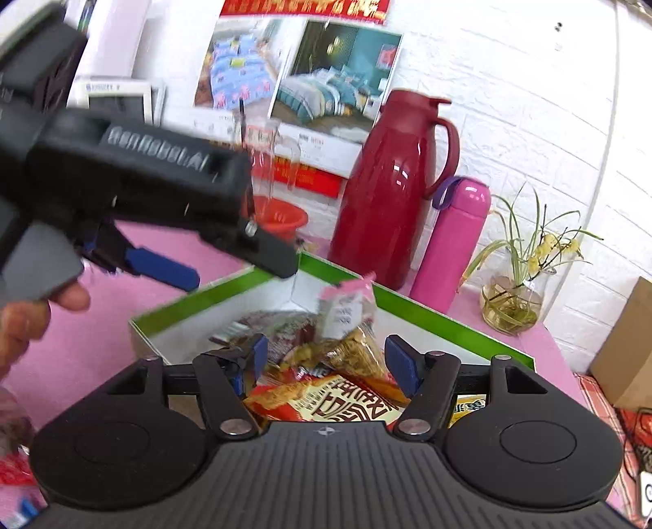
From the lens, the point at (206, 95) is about 53 cm away.
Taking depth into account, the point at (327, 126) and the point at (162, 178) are 47 cm apart.
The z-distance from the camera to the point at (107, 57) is 41 cm.
